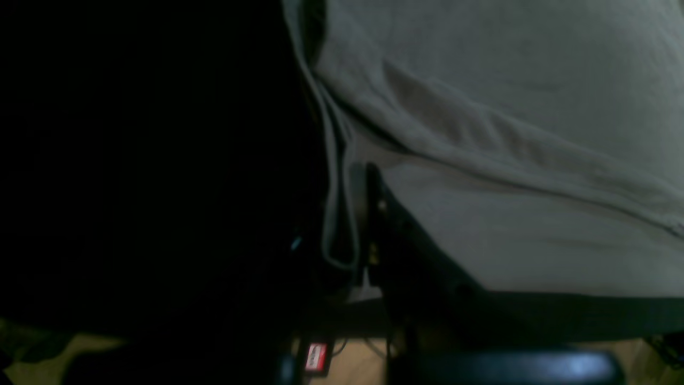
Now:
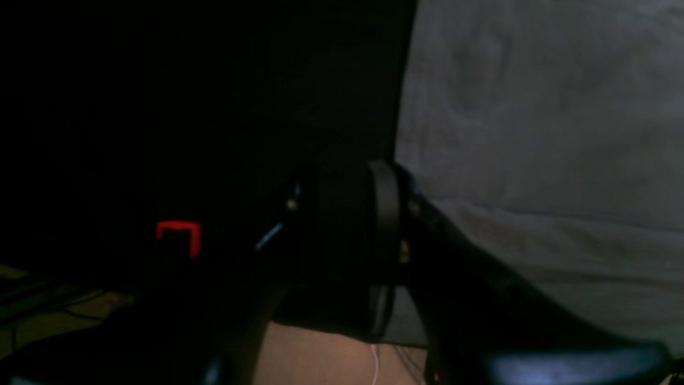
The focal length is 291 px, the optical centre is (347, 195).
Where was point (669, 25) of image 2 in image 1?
out of view
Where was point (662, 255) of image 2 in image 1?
[527, 193]
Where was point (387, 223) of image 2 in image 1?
moved
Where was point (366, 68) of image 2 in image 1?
out of view
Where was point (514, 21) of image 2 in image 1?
out of view
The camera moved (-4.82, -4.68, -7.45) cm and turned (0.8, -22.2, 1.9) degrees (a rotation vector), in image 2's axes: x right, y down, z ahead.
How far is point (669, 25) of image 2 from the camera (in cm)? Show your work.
In image 1: out of view, so can't triangulate
Depth ≈ 20.1 cm
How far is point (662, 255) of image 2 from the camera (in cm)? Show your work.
In image 1: (527, 193)
Lens distortion: too large to triangulate
Depth ≈ 20.4 cm
